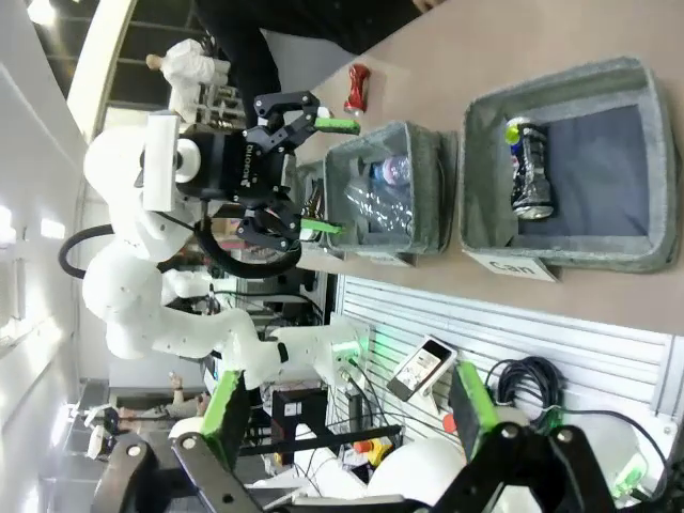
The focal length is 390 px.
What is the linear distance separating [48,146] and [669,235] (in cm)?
438.0

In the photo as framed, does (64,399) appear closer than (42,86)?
No

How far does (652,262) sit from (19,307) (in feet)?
12.197

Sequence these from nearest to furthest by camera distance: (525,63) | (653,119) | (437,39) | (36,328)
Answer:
(653,119)
(525,63)
(437,39)
(36,328)

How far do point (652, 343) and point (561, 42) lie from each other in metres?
0.459

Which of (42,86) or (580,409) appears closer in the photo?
(580,409)

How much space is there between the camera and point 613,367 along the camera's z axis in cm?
47.1

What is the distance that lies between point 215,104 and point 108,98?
6.546 feet

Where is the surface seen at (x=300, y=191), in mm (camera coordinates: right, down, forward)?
(-122, -215, 1132)

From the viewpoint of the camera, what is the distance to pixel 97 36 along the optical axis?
13.722 feet

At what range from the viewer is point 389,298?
3.306 feet

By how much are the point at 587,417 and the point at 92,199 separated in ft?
20.554

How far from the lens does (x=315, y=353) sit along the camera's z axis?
1063mm

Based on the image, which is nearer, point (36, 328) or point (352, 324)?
point (352, 324)

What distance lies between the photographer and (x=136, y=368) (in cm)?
493.9

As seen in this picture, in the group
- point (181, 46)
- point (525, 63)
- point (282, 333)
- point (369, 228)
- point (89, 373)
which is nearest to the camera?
point (525, 63)

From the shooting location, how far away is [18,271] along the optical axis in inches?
94.15

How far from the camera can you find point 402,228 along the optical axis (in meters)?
0.673

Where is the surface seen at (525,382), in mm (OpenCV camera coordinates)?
(328, 212, 610)

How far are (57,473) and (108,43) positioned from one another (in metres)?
5.672

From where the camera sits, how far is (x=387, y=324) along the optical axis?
1.007m

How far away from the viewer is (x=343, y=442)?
0.694 m

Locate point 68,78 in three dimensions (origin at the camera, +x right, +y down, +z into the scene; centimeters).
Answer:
(-388.6, -263.5, 401.5)
